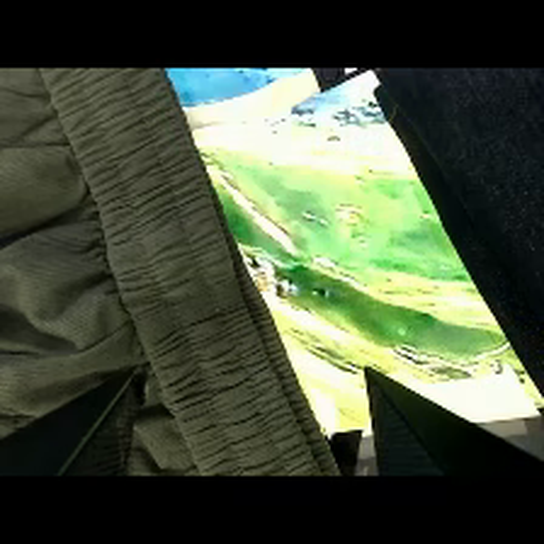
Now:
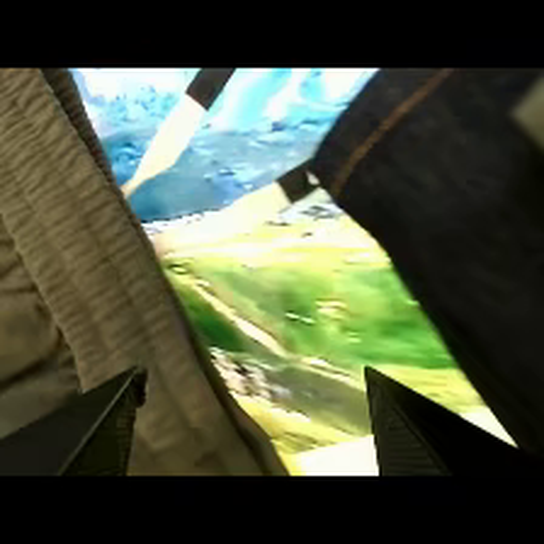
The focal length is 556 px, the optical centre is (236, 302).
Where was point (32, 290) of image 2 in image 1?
[65, 144]
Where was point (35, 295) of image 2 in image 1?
[67, 149]
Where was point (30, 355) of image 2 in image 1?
[58, 206]
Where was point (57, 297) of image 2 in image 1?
[89, 152]
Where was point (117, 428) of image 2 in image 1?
on the gripper
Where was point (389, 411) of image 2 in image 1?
on the gripper
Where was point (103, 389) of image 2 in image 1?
on the gripper
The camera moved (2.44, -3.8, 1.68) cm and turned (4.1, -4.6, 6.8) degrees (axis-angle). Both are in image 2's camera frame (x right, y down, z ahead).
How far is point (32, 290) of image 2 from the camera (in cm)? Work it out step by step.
Match in image 1: (65, 144)
Lens distortion: small
With the camera's turn undone = (65, 144) rotated by (-4.1, 4.6, -6.8) degrees = (101, 207)
Shift in y = 207 - 290 = -83 px
Pixels from centre = 207 - 302 = -95 px
Depth = (focal length * move down - pixels from centre * move ahead) / shift = (556 * (-3.8) - (-95) * 1.68) / (-83) = (-2112.8 - (-159.6)) / (-83) = -1953.2 / (-83) = 23.5 cm
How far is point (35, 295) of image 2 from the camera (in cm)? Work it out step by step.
Match in image 1: (67, 149)
Lens distortion: small
With the camera's turn undone = (67, 149) rotated by (-4.1, 4.6, -6.8) degrees = (103, 211)
Shift in y = 211 - 295 = -84 px
Pixels from centre = 211 - 302 = -91 px
Depth = (focal length * move down - pixels from centre * move ahead) / shift = (556 * (-3.8) - (-91) * 1.68) / (-84) = (-2112.8 - (-152.88)) / (-84) = -1959.92 / (-84) = 23.3 cm
